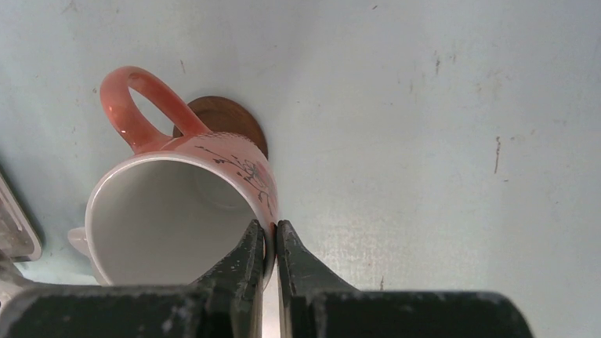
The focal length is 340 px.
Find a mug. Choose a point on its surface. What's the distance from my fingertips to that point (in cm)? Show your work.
Where the fingertips would meet: at (270, 226), depth ≈ 14.9 cm
Mug: at (175, 204), depth ≈ 19.7 cm
Forward = object depth − fingertip depth = 19.7 − 14.9 = 4.8 cm
Right of the fingertips ≈ -5.6 cm
Down from the fingertips ≈ -0.7 cm
Total distance = √(forward² + right² + down²) = √(4.8² + (-5.6)² + (-0.7)²) = 7.4 cm
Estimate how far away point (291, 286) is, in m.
0.077
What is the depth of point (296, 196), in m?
0.287
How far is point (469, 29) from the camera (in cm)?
19.9
